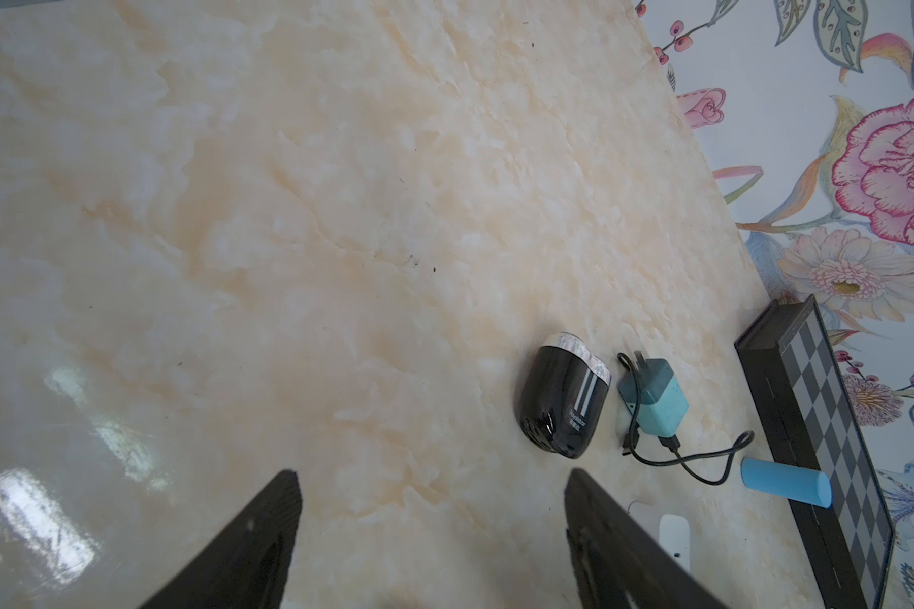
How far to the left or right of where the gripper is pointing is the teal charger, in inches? 7.1 in right
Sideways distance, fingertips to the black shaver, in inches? 3.4 in right
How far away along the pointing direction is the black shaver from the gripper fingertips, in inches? 4.3 in
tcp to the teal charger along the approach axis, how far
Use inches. 5.6 in
